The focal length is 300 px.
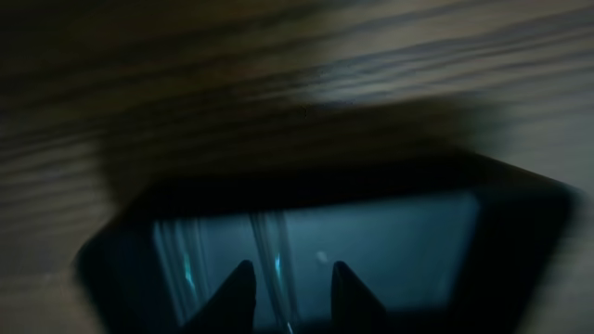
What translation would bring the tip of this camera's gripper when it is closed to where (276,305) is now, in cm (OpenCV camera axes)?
(-0.8, 4.1, 7.0)

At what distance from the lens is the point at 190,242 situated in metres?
0.142

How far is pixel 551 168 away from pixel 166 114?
0.200 metres

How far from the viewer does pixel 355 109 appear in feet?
0.429

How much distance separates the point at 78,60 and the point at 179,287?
0.110 meters

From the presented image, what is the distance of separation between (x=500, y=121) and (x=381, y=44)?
0.246 ft

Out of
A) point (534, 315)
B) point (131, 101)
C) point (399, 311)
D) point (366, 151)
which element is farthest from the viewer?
point (534, 315)

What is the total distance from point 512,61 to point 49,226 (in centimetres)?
22.1

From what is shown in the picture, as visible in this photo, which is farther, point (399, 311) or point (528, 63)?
point (399, 311)

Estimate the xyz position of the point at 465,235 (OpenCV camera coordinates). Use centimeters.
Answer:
(9.6, 3.7, 16.4)

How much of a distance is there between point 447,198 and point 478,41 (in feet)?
0.242

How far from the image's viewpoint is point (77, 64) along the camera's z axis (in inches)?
4.22

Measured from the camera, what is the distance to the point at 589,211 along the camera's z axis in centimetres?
18.5

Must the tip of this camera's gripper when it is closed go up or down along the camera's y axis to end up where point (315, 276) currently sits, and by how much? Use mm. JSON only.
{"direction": "down", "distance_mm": 23}

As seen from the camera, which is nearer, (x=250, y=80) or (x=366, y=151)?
(x=250, y=80)

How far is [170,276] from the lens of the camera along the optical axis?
0.148 m

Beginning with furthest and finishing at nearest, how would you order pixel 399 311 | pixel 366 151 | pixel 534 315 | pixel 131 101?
pixel 534 315, pixel 399 311, pixel 366 151, pixel 131 101

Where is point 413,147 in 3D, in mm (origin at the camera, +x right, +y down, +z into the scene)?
(58, -10, 143)

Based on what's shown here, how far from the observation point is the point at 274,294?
0.163m

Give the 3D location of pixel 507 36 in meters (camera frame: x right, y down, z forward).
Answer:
(0.093, -0.056, 0.128)

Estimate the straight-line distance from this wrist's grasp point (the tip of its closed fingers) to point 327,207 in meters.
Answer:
0.055

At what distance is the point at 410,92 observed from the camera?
0.131 metres

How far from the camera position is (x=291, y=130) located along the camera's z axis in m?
0.130

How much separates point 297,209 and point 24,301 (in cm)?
14.7

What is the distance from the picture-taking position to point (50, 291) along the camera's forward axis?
0.151m

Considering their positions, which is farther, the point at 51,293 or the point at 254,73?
the point at 51,293

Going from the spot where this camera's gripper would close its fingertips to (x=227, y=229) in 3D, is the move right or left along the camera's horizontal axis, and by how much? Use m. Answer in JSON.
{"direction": "left", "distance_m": 0.030}
